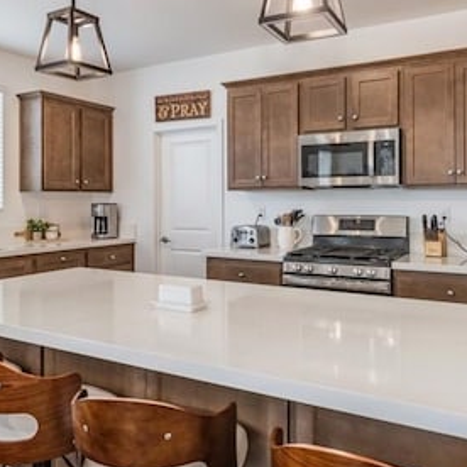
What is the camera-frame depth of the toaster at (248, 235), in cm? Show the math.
Opposite edges: (230, 236), (270, 236)
True size across the view ≈ 35.1 cm
Size in the image = 270 − 230 = 40 px
Focal length ≈ 490 px
Depth = focal length × true size ÷ size in the image = 490 × 35.1 ÷ 40 = 430.0 cm
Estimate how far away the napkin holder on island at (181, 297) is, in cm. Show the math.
Opposite edges: (157, 296), (204, 298)
True size across the view ≈ 18.3 cm
Size in the image = √((204 − 157)² + (298 − 296)²) = 47 px
Depth = focal length × true size ÷ size in the image = 490 × 18.3 ÷ 47 = 190.8 cm
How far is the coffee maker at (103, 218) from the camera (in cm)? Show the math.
Opposite edges: (105, 202), (105, 239)
True size across the view ≈ 39.7 cm
Size in the image = 239 − 202 = 37 px
Depth = focal length × true size ÷ size in the image = 490 × 39.7 ÷ 37 = 525.8 cm
